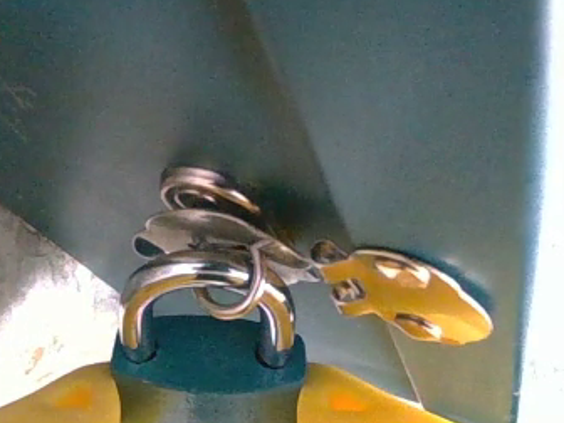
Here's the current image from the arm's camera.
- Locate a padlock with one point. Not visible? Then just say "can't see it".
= [207, 403]
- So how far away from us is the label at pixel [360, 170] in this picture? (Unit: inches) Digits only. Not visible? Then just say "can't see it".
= can't see it
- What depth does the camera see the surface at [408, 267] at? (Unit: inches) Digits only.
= 3
